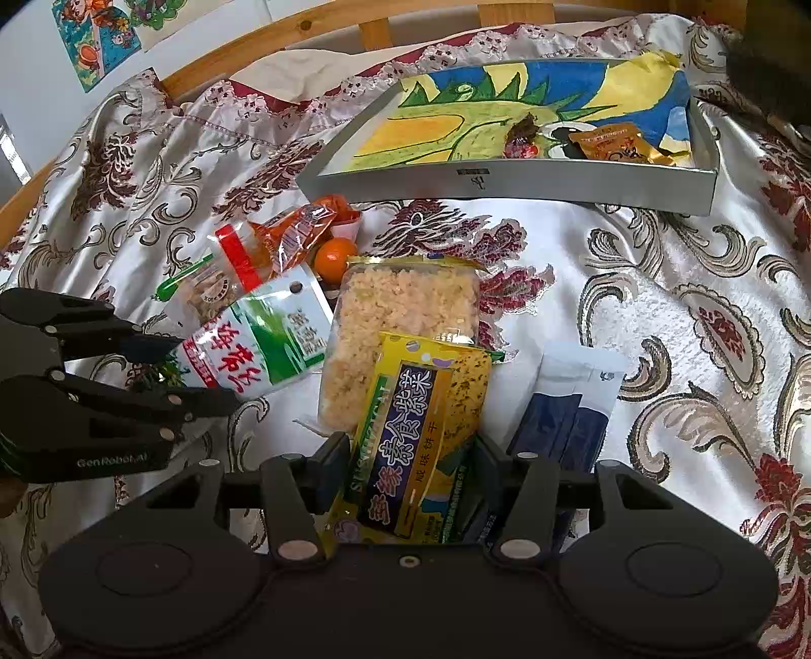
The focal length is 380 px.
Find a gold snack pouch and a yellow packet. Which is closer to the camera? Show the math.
Gold snack pouch: at (621, 143), depth ≈ 22.3 cm
Yellow packet: at (418, 426), depth ≈ 13.4 cm
Comparison: 13.4 < 22.3
Closer: yellow packet
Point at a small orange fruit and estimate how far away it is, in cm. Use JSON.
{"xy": [330, 266], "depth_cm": 25.3}
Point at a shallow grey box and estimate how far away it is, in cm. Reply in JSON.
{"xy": [685, 190], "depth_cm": 17.5}
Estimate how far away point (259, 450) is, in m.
0.191
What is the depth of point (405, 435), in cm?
13.4
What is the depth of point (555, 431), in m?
0.155
